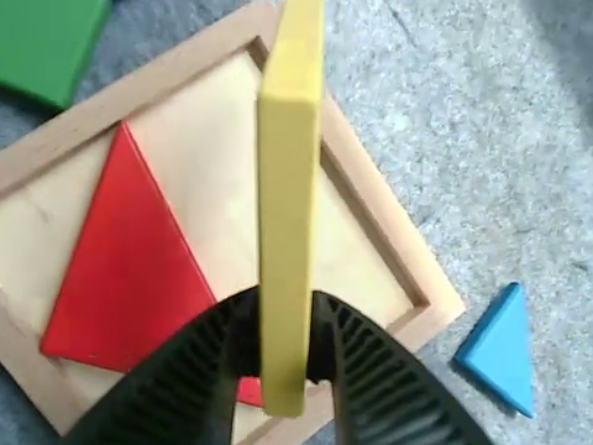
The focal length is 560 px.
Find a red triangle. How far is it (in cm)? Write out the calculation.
Location: (122, 260)
Edge pixels: (79, 236), (208, 283)
Apparent size = √((208 − 79)² + (283 − 236)²) = 137 px
Actual size ≈ 3.8 cm
Distance = focal length × actual size / apparent size = 560 × 3.8 / 137 = 15.5 cm
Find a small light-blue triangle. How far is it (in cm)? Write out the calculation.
Location: (499, 349)
Edge pixels: (453, 357), (529, 349)
Apparent size = √((529 − 453)² + (357 − 349)²) = 76 px
Actual size ≈ 2.7 cm
Distance = focal length × actual size / apparent size = 560 × 2.7 / 76 = 19.9 cm
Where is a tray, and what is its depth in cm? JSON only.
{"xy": [397, 235], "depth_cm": 18.1}
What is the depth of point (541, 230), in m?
0.207
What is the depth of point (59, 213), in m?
0.160
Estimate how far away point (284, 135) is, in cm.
7.6
